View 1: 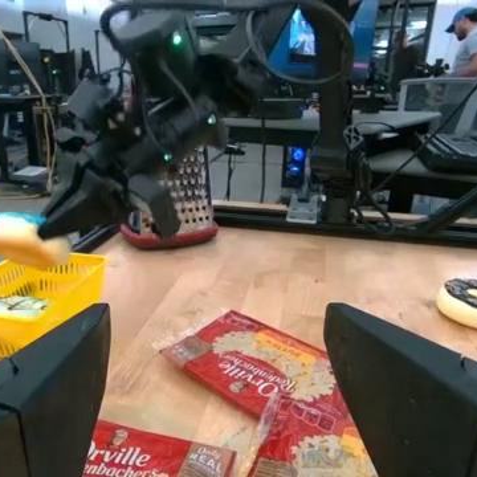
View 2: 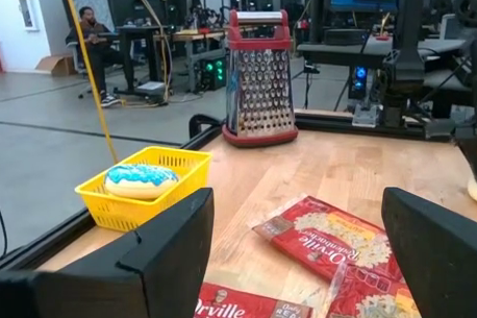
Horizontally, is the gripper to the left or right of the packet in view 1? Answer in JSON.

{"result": "right"}

